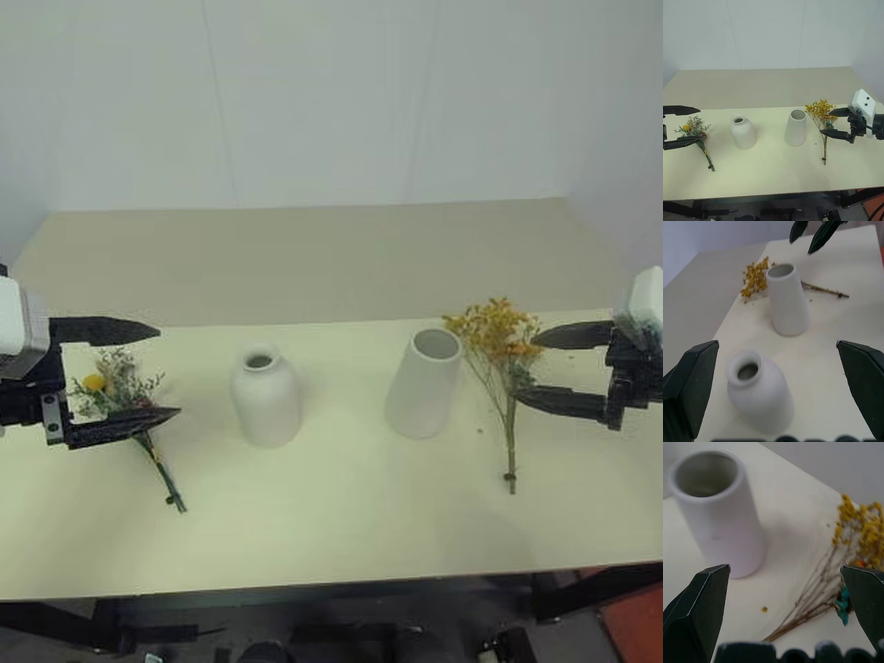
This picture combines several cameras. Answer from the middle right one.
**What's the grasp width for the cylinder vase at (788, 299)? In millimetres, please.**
Approximately 65 mm.

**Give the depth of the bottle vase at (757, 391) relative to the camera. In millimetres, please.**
It's roughly 196 mm from the lens.

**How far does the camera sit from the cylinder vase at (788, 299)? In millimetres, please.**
It's 327 mm away.

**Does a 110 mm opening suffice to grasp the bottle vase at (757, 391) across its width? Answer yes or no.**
yes

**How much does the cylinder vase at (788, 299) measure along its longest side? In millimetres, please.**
Around 144 mm long.

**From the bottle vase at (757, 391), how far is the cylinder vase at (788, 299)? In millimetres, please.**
roughly 188 mm

